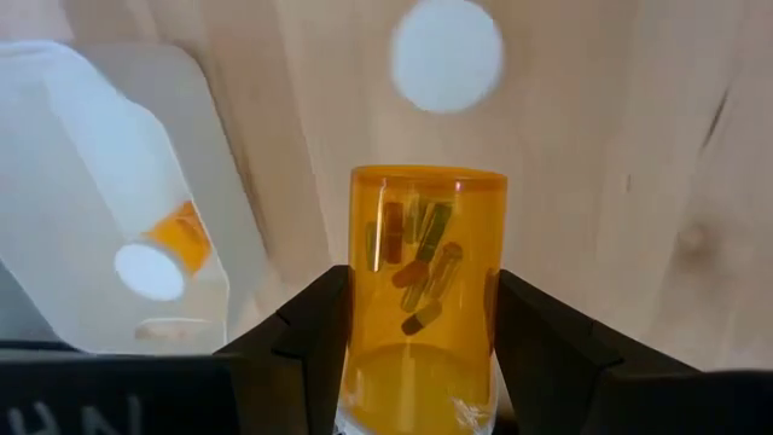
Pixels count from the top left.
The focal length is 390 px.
Query: If a crop mistakenly cut the white cap at pixel (149, 267) out of the photo, which half was kept, left or right?
Result: right
Query: If a tape measure were stretched from the translucent orange cylindrical medicine bottle at pixel (428, 210) to the white cap at pixel (149, 267), which way would it unroll in the image, left or right?
Result: left
Query: Compared with the white cap at pixel (149, 267), does the translucent orange cylindrical medicine bottle at pixel (428, 210) need the focus ring turned more toward minimum focus?
Result: yes
Query: Does the translucent orange cylindrical medicine bottle at pixel (428, 210) fall short of being as far from the camera as the white cap at pixel (149, 267)?
Result: yes
